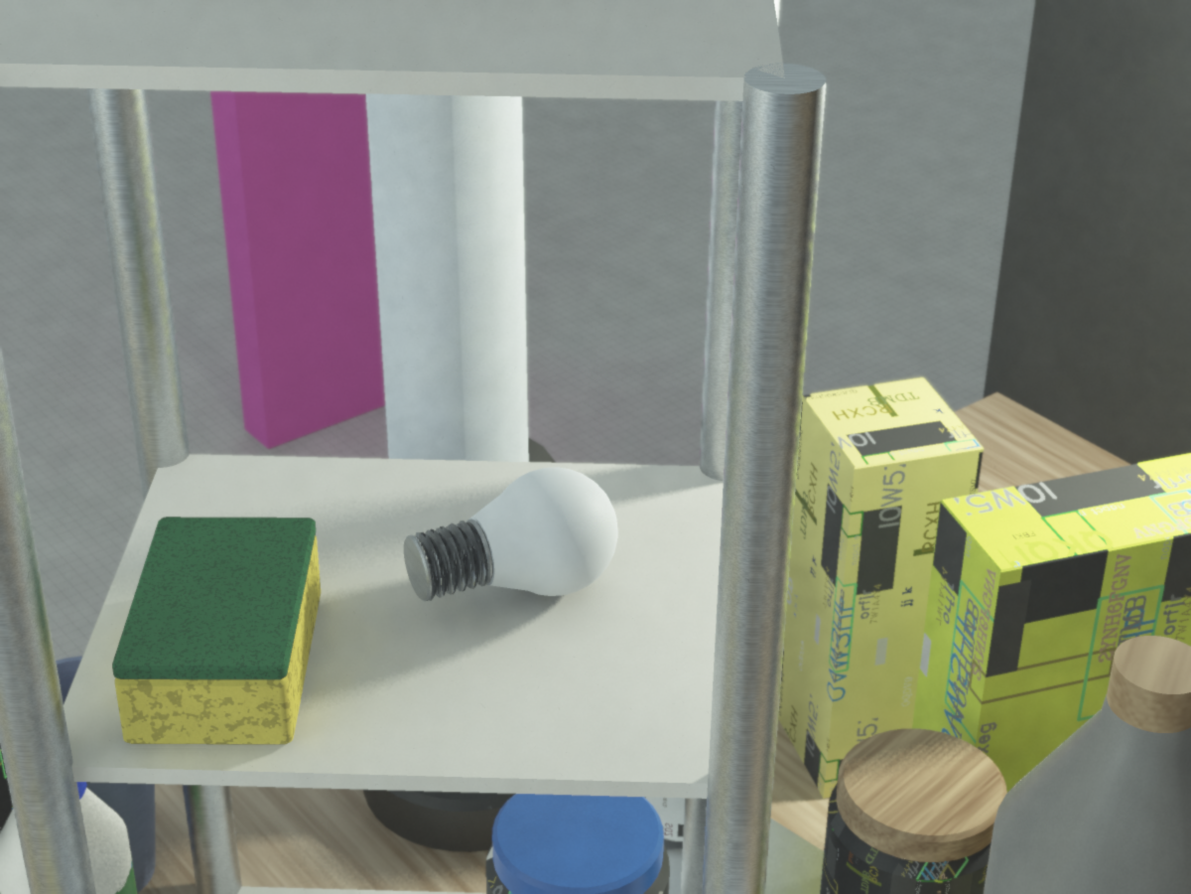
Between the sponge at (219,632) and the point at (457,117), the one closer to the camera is the sponge at (219,632).
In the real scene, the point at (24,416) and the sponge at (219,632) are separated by 2266 mm, point to point.
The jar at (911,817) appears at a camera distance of 822 mm.
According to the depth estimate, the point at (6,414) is 592 mm from the camera.
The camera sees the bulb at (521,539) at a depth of 724 mm.
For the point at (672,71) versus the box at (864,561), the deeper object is the box at (864,561).
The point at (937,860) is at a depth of 818 mm.
